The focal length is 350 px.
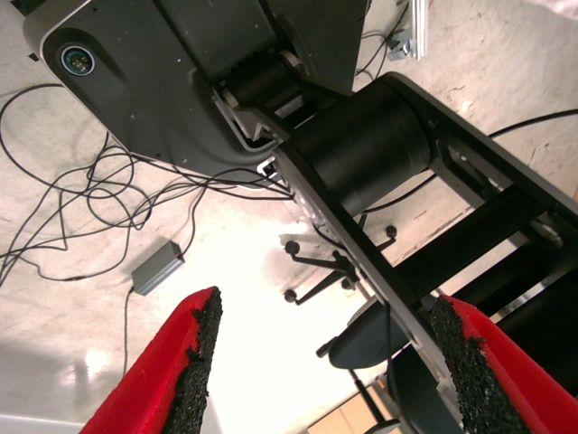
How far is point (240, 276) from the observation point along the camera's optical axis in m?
1.611

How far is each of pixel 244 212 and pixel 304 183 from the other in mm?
1039

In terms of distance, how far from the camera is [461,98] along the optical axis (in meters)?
1.529

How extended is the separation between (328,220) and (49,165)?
91.4cm

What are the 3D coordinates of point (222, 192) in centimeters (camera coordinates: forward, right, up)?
(125.6, -25.8, 10.1)

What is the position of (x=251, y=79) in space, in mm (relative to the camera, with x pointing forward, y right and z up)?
(684, -85, 276)

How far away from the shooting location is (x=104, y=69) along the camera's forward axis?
60.0cm

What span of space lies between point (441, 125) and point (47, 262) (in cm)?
123.4

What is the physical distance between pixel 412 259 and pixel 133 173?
0.978 metres

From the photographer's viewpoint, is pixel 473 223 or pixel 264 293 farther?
pixel 264 293

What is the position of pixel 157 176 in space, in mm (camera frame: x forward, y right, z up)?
(1098, -431, 137)

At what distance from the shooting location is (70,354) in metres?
1.431

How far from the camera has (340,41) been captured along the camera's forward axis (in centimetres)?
74.5

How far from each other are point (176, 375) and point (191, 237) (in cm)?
131.0

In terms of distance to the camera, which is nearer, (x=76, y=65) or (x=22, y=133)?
(x=76, y=65)

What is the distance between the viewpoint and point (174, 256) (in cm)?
124.1

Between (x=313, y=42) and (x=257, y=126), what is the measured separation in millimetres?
213

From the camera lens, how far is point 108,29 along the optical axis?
564mm

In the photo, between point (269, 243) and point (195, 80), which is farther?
point (269, 243)

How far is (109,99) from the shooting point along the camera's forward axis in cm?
63.5

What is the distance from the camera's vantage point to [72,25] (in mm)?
545

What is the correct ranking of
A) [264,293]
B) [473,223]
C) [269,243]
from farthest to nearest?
1. [264,293]
2. [269,243]
3. [473,223]

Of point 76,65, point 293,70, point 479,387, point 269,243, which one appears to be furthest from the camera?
point 269,243
